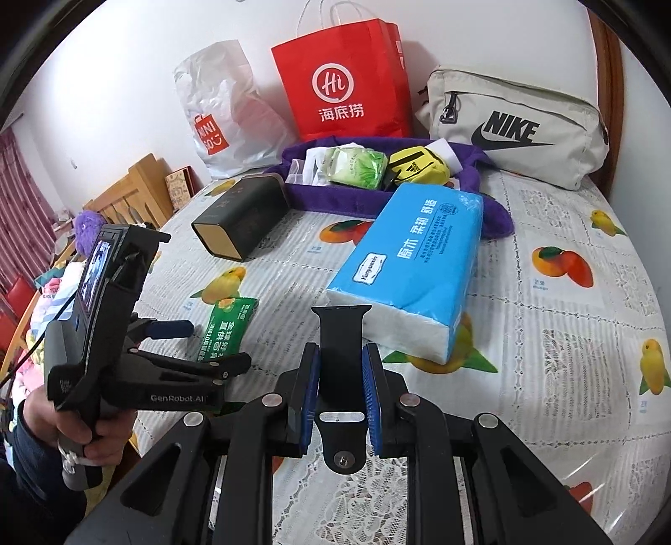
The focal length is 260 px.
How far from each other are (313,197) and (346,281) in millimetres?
202

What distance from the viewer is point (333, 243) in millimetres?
297

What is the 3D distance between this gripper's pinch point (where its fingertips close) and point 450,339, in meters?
0.07

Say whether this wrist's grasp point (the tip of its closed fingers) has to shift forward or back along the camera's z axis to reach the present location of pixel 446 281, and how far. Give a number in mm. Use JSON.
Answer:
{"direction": "forward", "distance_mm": 25}

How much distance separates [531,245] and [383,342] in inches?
7.96

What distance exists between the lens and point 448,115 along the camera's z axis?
347 mm

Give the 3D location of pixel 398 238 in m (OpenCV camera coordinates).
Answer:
(0.043, -0.034, 0.187)

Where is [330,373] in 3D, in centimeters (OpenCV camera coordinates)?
(-0.5, 4.2, 11.8)

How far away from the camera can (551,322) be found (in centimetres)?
16.8

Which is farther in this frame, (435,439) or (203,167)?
(203,167)

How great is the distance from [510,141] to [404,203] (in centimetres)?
27.5

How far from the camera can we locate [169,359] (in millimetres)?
147

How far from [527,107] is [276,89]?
1.864ft

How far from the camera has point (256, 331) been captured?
0.23m

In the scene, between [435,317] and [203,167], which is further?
[203,167]

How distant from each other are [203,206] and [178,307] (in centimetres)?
29.5

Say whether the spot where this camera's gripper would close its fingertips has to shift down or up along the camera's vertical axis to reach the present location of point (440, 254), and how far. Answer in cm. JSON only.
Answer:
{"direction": "up", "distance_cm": 5.8}

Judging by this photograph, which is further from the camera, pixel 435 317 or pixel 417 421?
pixel 435 317

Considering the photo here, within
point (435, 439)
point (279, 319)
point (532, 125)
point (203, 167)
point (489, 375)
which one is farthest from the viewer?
point (203, 167)

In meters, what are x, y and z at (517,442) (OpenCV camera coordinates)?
(0.050, 0.044, 0.050)

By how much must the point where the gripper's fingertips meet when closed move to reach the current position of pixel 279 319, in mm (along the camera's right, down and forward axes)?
(-58, -4, 107)

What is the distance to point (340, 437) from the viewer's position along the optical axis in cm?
10.2

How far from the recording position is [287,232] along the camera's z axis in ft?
1.09

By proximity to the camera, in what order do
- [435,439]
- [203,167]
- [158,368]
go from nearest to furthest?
[435,439]
[158,368]
[203,167]

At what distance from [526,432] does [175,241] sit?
556 mm

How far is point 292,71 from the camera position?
37.6cm

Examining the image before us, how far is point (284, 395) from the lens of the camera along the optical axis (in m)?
0.08
